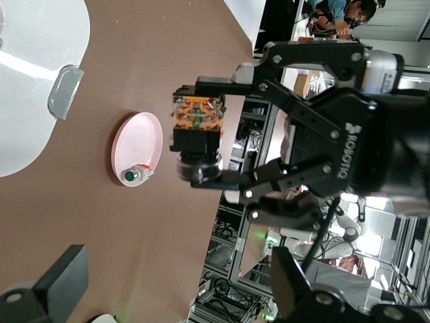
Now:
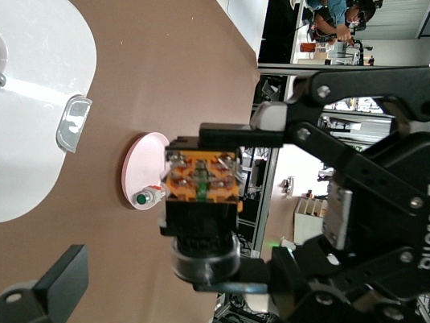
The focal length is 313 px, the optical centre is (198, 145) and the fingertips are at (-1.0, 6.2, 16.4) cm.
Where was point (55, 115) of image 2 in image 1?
[48, 82]
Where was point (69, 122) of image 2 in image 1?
[61, 90]
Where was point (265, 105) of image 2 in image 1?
[240, 67]
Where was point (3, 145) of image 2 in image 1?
out of view
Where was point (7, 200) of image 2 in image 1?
out of view
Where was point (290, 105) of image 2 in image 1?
[256, 67]
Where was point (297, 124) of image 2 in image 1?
[260, 80]
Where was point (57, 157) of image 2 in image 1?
[48, 122]
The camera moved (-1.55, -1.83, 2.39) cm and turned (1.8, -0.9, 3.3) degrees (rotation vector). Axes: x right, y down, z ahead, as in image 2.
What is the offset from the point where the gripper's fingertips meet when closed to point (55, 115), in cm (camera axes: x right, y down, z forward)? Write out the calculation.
Match in image 1: (48, 82)
Lens distortion: small
With the camera's turn undone = (48, 82) rotated by (-1.8, 0.9, -3.3) degrees = (52, 101)
Parallax in y = 101 - 115 = -14 px
Pixels from centre = 101 - 145 = -44 px
Depth = (focal length * move down - pixels from centre * move ahead) / parallax = (313 * (-1.83) - (-44) * 2.39) / (-14) = (-572.79 - (-105.16)) / (-14) = -467.63 / (-14) = 33.4 cm
Right of the camera = (x - centre x) * depth / focal length = (55 - 198) * 33.4 / 313 = -15.3 cm
Down from the camera = (y - centre y) * depth / focal length = (115 - 145) * 33.4 / 313 = -3.2 cm
Offset = (right, down, depth) - fingertips = (-15.3, -3.2, 33.4) - (-1.0, 6.2, 16.4) = (-14.3, -9.4, 17.0) cm
Would closing now pinch that exact spot? no
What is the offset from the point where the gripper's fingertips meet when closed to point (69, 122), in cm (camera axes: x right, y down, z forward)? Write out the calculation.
Match in image 1: (61, 90)
Lens distortion: small
With the camera's turn undone = (61, 90) rotated by (-1.8, 0.9, -3.3) degrees = (65, 108)
Parallax in y = 108 - 122 = -14 px
Pixels from centre = 108 - 145 = -37 px
Depth = (focal length * move down - pixels from centre * move ahead) / parallax = (313 * (-1.83) - (-37) * 2.39) / (-14) = (-572.79 - (-88.43)) / (-14) = -484.36 / (-14) = 34.6 cm
Right of the camera ~ -14.4 cm
Down from the camera ~ -2.6 cm
Offset = (right, down, depth) - fingertips = (-14.4, -2.6, 34.6) - (-1.0, 6.2, 16.4) = (-13.4, -8.8, 18.2) cm
Would closing now pinch that exact spot? no
